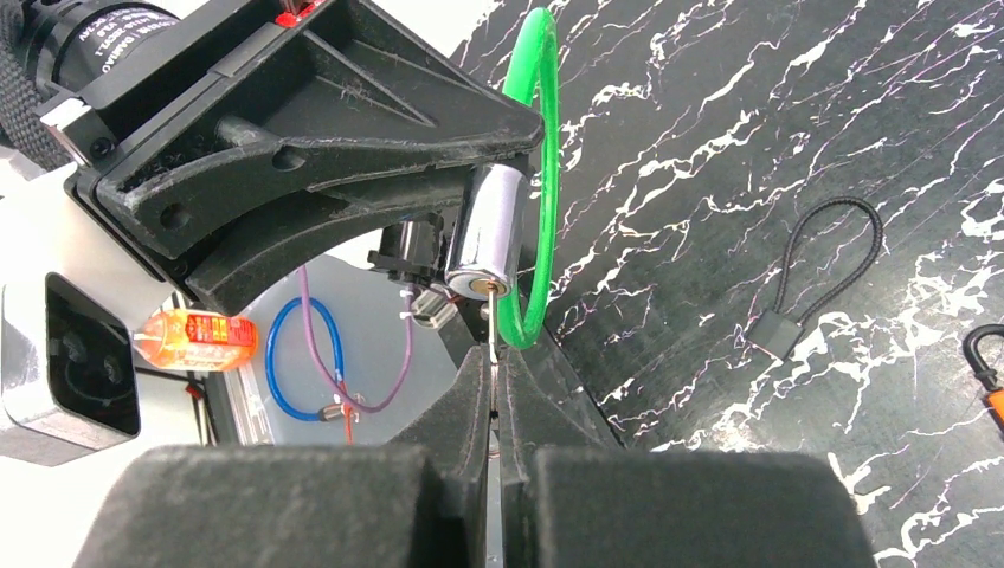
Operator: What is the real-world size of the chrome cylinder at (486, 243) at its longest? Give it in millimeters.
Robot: 43 mm
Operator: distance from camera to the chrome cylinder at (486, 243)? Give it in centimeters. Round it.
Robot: 15 cm
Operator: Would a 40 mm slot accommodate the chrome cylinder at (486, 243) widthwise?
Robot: yes
